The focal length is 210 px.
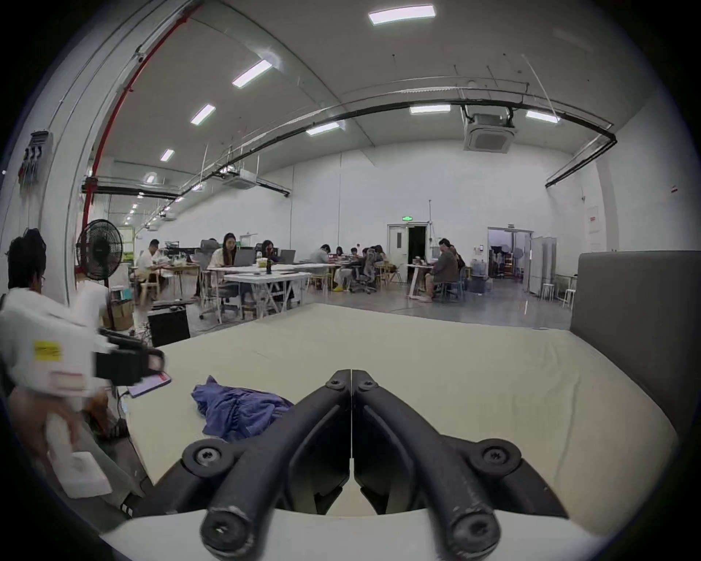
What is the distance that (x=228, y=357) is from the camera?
2.263 ft

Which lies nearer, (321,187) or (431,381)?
(431,381)

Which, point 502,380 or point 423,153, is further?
point 423,153

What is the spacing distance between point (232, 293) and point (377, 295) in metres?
3.325

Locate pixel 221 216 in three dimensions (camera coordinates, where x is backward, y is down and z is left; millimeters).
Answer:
(-9043, -3330, 6648)

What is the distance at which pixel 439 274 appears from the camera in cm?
390.6

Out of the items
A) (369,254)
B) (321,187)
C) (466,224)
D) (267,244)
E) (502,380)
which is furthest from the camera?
(321,187)

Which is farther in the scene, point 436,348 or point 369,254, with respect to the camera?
point 369,254

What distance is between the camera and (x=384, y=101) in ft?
14.065

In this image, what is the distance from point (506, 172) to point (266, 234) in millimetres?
10526

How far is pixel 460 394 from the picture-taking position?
0.509m

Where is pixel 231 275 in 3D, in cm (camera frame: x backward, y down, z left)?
(-133.0, -3.4, 85.2)

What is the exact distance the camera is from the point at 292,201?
8784 mm

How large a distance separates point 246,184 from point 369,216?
14.768ft

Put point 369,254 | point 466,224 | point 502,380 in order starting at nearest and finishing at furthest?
point 502,380
point 369,254
point 466,224

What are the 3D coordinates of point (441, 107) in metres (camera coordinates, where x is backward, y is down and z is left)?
(-4.097, -4.827, -2.547)

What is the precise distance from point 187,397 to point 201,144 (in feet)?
29.039

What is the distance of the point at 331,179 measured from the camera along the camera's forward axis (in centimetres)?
791.9

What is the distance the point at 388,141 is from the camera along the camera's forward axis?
6616 millimetres

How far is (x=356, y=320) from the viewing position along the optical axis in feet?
4.183

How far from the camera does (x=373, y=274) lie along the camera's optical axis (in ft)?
16.343

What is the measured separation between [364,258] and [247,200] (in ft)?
26.143

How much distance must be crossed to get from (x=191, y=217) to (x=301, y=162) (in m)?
6.869
